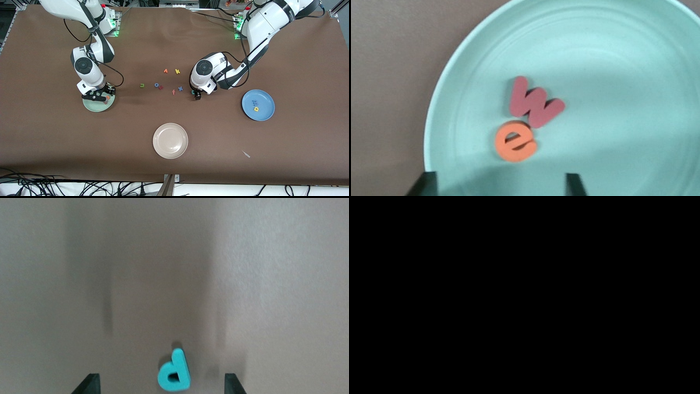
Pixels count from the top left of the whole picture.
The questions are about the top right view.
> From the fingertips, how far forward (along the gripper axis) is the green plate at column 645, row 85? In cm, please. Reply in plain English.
Counting only the direction the gripper points, the green plate at column 645, row 85 is ahead of the jaw tips by 4.1 cm.
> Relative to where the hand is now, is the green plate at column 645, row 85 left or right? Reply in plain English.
The green plate at column 645, row 85 lies to the gripper's right.
